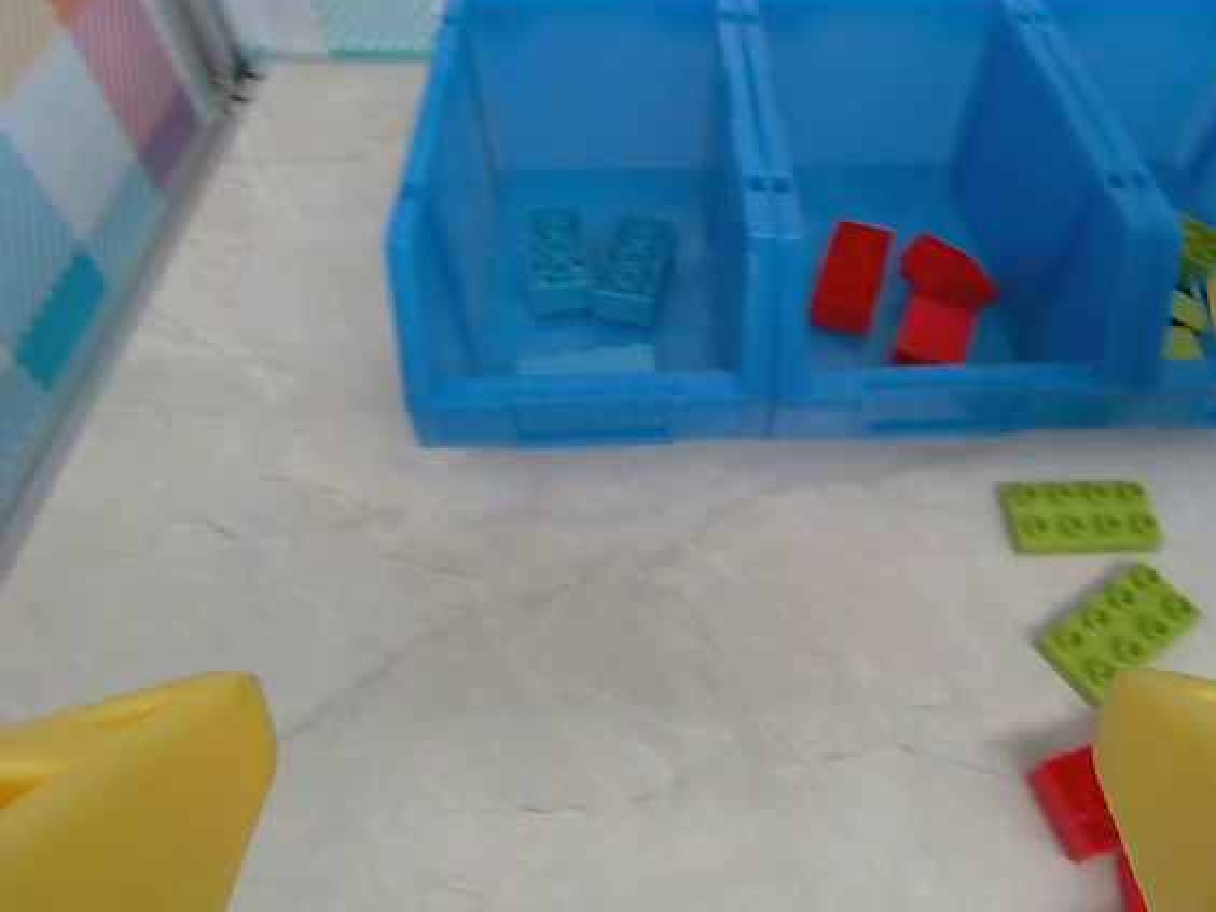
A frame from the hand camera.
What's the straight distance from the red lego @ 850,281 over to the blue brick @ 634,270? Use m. The distance is about 0.111m.
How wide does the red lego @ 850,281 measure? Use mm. Roughly 31mm.
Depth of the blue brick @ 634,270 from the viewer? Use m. It's about 0.437m away.
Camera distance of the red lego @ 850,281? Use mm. Its depth is about 435mm.
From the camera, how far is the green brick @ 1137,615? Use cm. Roughly 34.3cm.
